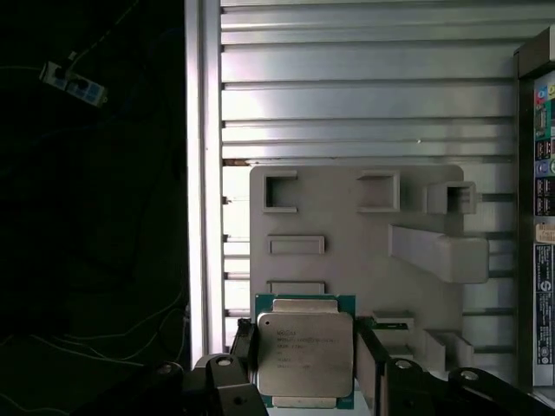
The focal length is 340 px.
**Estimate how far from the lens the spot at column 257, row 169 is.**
35.4 cm

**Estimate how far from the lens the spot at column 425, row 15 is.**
34.8 cm

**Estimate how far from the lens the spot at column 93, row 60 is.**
117.8 cm

